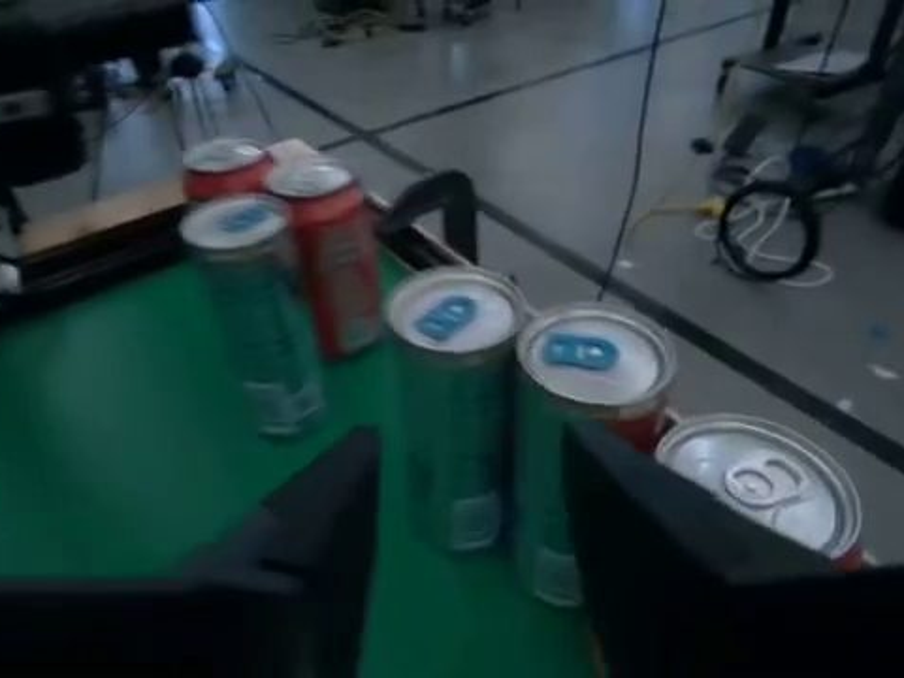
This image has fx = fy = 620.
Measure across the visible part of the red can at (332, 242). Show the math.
Physical size ≈ 12.7 cm
Edge pixels: (305, 159), (366, 347)
Apparent size = √((366 − 305)² + (347 − 159)²) = 198 px
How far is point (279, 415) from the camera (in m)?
0.359
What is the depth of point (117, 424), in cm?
39.6
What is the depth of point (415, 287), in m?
0.248
